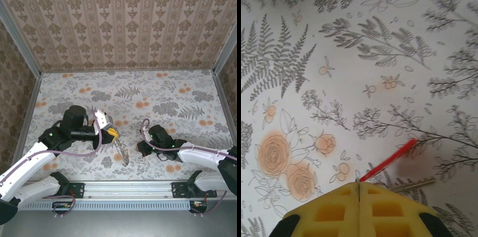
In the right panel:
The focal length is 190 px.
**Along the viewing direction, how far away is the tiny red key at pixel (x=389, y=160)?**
I'd say 13.4 centimeters.

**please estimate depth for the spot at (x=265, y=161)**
18.0 centimeters.

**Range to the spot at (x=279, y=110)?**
The depth is 18.5 centimeters.

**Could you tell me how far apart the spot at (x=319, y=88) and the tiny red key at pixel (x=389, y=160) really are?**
About 8.7 centimeters apart.

